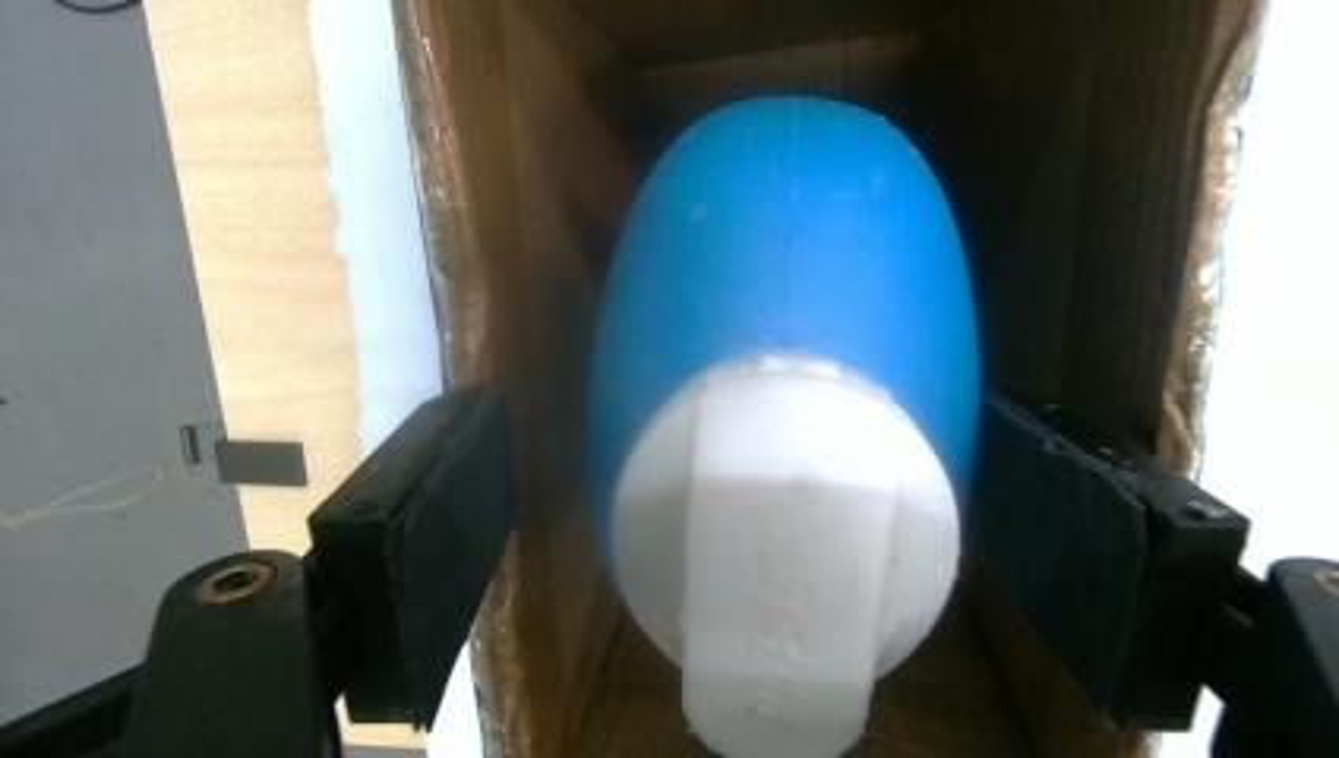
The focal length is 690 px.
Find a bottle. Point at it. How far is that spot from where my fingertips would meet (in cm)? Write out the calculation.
Where the fingertips would meet: at (728, 425), depth ≈ 11.4 cm
Bottle: at (787, 383), depth ≈ 6.0 cm
Ahead = object depth - fingertip depth = 6.0 - 11.4 = -5.4 cm
Right of the fingertips ≈ 0.1 cm
Down from the fingertips ≈ -0.7 cm
Distance = √(ahead² + right² + down²) = √((-5.4)² + 0.1² + (-0.7)²) = 5.4 cm
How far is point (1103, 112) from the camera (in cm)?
9.9
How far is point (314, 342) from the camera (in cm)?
29.8
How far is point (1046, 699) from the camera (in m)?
0.106
